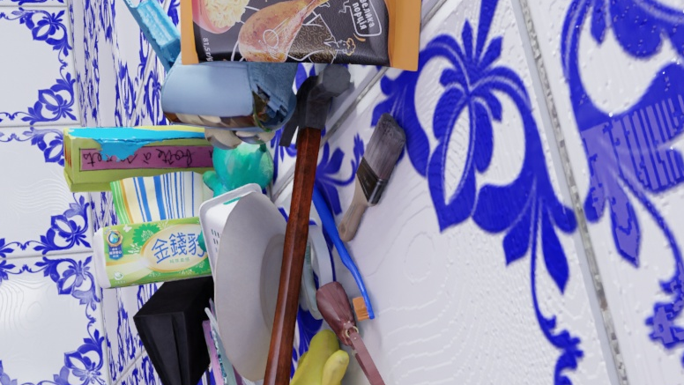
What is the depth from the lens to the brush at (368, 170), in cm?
68.2
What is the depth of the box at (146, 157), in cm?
112.3
